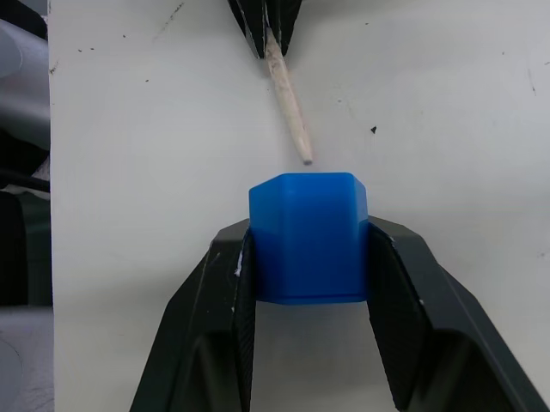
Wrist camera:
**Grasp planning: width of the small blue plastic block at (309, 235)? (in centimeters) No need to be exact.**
My estimate is 3 cm.

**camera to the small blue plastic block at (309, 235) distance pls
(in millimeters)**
That's 77 mm.

